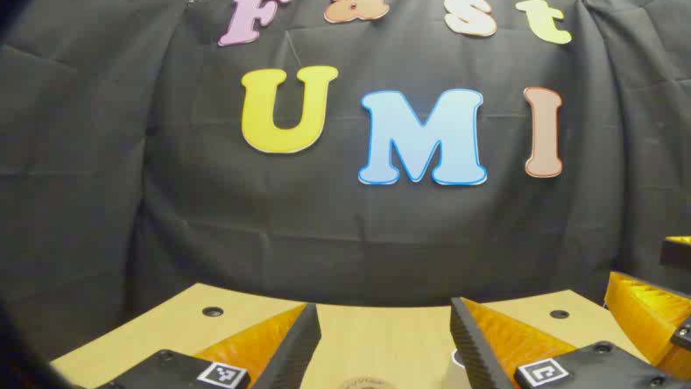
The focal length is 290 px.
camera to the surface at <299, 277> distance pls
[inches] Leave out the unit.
31.1

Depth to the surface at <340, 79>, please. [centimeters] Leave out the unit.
74.7

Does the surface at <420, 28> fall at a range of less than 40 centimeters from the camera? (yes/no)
no

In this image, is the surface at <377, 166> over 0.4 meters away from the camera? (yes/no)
yes

